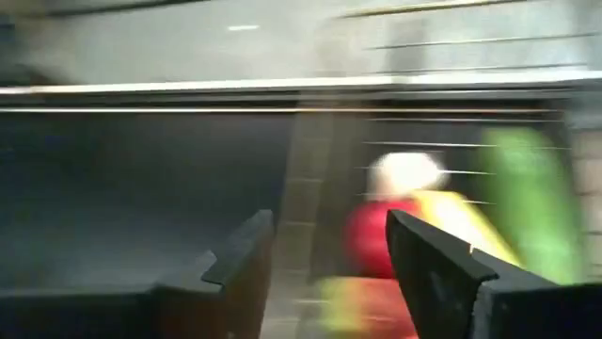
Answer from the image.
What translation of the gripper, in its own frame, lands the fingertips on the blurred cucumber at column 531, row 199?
In the end effector's own frame, reaching the blurred cucumber at column 531, row 199 takes a move of 6.7 in right, 2.0 in down and 4.8 in forward.

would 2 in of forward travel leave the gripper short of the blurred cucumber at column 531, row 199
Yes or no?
Yes.

